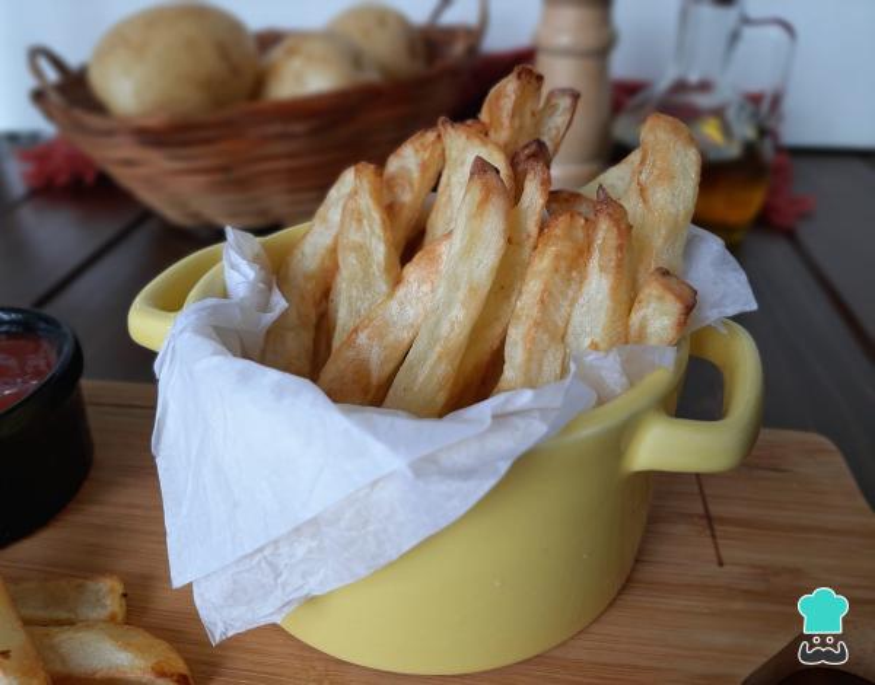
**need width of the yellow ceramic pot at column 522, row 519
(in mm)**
98 millimeters

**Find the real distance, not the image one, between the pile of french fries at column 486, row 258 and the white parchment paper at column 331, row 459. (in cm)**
5.3 centimeters

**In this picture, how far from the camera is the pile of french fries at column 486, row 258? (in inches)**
9.4 inches

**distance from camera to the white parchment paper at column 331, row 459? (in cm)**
21.5 centimeters

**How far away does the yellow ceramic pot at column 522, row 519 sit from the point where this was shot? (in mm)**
228 millimeters

